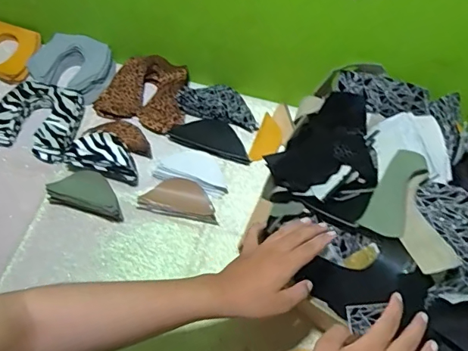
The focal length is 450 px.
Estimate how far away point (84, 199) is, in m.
0.686
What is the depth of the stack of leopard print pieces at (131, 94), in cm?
83.9
